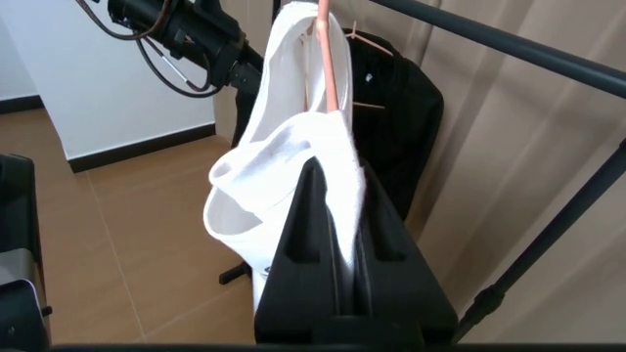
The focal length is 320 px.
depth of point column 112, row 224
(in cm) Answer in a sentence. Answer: The depth of point column 112, row 224 is 144.0 centimeters.
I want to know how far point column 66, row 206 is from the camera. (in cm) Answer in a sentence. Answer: The range from the camera to point column 66, row 206 is 147.3 centimeters.
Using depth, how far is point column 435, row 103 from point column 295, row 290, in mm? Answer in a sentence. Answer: Point column 435, row 103 and point column 295, row 290 are 680 millimeters apart.
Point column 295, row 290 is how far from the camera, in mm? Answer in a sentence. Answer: From the viewpoint of this photo, point column 295, row 290 is 77 millimeters away.
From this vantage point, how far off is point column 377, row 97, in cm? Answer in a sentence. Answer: Measured from the camera, point column 377, row 97 is 66.8 centimeters away.
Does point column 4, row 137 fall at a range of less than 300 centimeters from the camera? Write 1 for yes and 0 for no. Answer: 1
